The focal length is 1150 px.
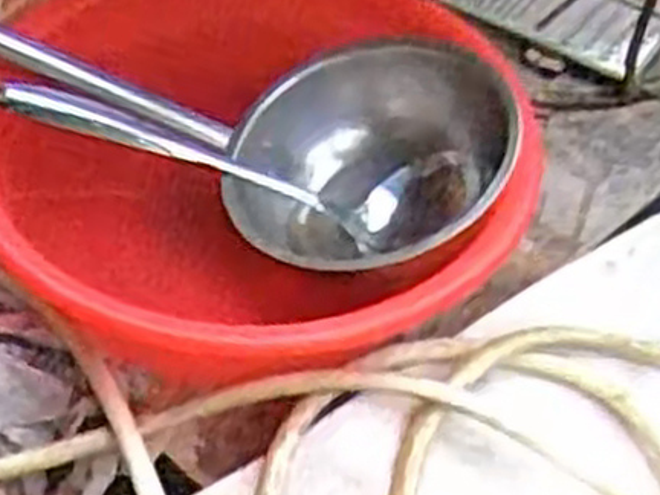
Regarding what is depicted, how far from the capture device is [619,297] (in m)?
0.818

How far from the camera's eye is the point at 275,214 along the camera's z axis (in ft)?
2.501

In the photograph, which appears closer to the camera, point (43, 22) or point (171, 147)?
point (171, 147)

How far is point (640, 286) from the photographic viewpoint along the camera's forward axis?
83.5cm

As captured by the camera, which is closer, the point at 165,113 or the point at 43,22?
the point at 165,113

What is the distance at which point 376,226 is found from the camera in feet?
2.496

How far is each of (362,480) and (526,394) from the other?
0.133 meters

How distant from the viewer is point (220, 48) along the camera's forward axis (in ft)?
2.963

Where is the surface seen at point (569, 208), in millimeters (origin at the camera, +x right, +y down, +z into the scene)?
(174, -28, 888)

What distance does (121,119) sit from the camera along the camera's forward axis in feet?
2.438

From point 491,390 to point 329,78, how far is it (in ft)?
0.749

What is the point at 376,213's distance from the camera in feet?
2.489

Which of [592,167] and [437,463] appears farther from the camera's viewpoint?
[592,167]

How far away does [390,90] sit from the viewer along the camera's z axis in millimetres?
782

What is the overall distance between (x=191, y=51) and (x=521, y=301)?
1.069ft

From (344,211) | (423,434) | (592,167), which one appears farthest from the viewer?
(592,167)

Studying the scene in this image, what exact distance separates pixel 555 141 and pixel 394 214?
0.238 metres

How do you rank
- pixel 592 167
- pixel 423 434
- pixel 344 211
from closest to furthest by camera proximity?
pixel 423 434 < pixel 344 211 < pixel 592 167

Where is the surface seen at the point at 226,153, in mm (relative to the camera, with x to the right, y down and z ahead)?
(-67, -61, 748)

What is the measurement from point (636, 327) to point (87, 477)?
389 millimetres

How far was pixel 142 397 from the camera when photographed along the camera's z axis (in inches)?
28.20

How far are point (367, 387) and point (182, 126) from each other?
210mm

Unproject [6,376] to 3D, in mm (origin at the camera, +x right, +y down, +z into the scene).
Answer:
(-201, 80, 698)
